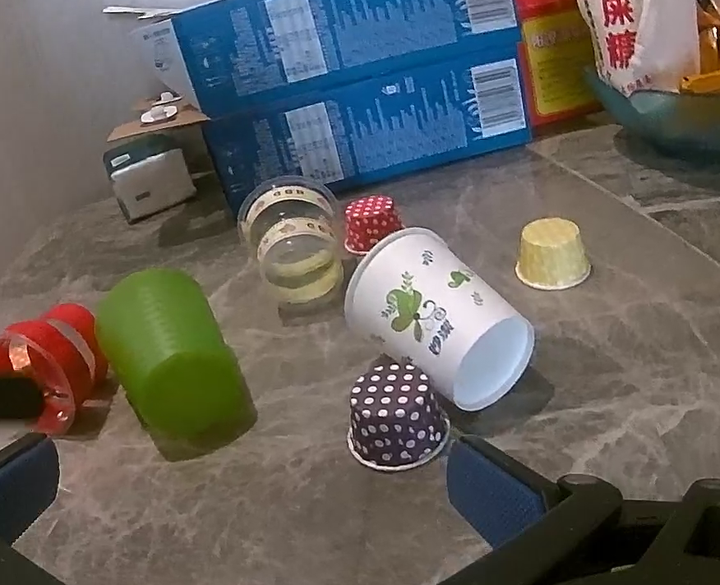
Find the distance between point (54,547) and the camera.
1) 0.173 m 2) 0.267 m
2)

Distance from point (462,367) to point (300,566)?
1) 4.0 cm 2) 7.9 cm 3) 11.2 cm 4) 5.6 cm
3)

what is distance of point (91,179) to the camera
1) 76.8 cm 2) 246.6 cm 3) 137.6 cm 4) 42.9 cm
1)

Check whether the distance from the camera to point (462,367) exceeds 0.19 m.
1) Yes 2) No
1)

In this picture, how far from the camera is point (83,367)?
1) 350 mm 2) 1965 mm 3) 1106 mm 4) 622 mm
1)

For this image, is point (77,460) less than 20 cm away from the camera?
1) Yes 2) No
2)

